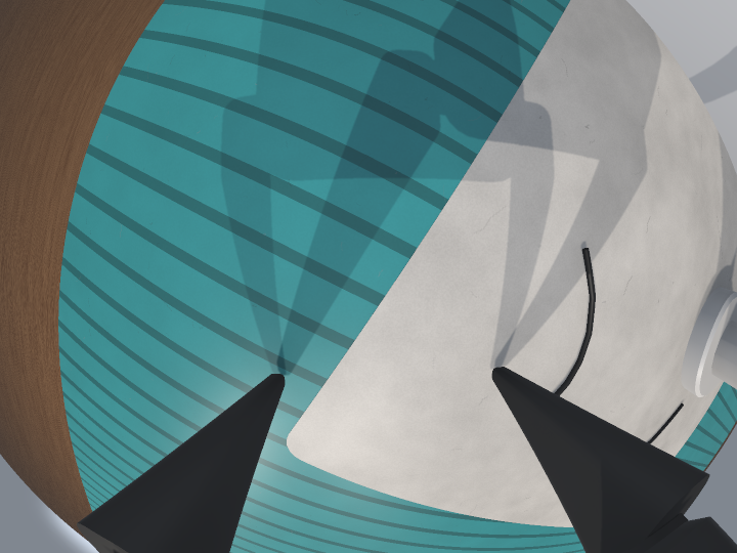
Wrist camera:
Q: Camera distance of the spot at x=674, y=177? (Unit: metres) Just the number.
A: 0.105
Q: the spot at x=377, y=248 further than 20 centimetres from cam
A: No.
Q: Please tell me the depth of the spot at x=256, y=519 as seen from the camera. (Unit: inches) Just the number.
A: 5.8
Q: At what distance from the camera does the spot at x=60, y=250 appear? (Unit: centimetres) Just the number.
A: 74.2
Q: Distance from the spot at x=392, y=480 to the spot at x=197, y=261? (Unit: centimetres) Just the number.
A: 14.7
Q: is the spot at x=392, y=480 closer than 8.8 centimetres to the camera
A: No.
